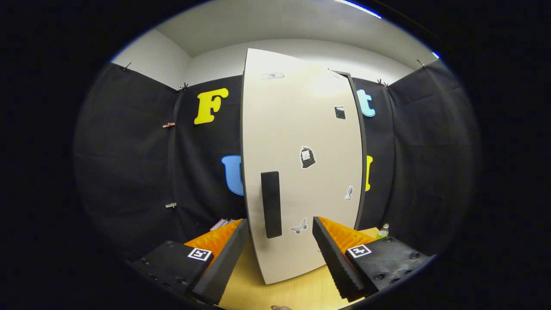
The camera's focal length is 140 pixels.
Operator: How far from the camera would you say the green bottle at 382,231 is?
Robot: 48.3 centimeters
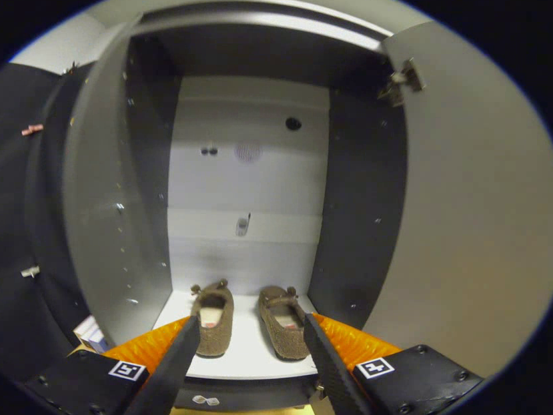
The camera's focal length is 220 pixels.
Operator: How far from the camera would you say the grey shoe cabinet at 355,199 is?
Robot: 35.6 centimeters
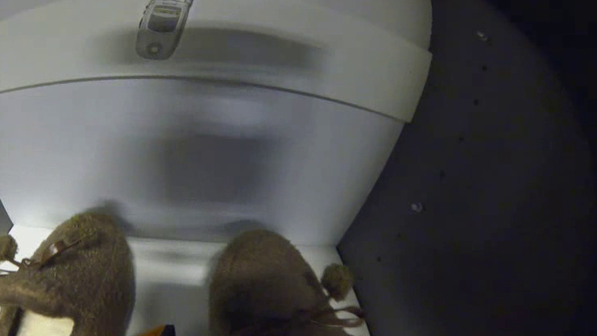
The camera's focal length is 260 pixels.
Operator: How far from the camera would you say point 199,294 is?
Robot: 16.2 centimeters
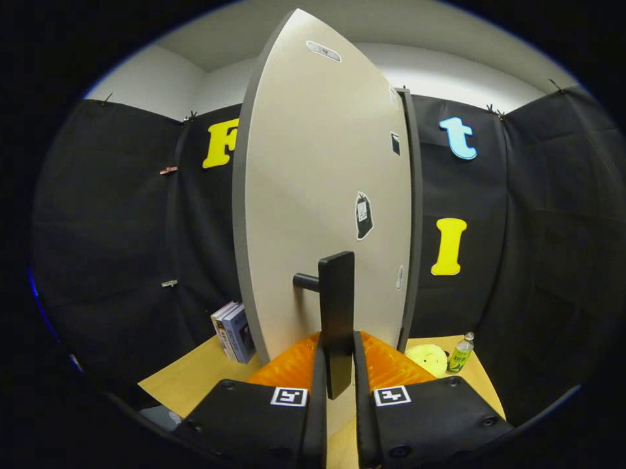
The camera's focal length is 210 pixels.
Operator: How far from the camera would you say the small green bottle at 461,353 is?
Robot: 45.5 centimeters
